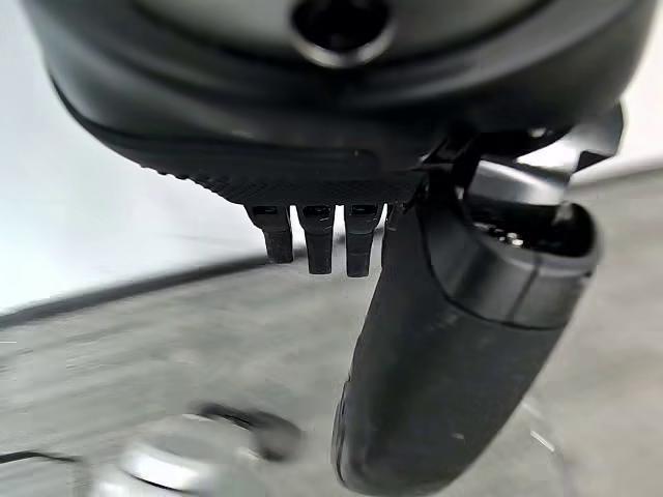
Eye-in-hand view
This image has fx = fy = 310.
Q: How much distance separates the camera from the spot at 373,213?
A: The photo places the spot at 373,213 at a depth of 11.4 cm.
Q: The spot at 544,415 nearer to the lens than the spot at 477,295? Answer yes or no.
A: no
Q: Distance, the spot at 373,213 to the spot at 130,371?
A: The estimated distance from the spot at 130,371 to the spot at 373,213 is 58.4 cm.
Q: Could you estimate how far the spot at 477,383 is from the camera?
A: From the look of it, the spot at 477,383 is 7.7 cm from the camera.
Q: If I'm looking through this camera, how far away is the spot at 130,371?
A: From the look of it, the spot at 130,371 is 52.0 cm from the camera.
